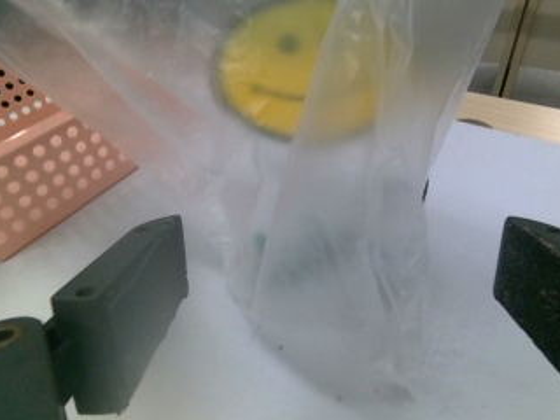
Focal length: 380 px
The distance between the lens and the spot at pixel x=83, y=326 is 6.6 centimeters.
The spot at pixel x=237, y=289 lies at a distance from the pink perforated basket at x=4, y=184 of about 19.6 centimeters.
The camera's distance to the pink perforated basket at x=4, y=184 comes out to 30.1 centimeters.
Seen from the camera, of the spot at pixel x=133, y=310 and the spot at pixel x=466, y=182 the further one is the spot at pixel x=466, y=182.
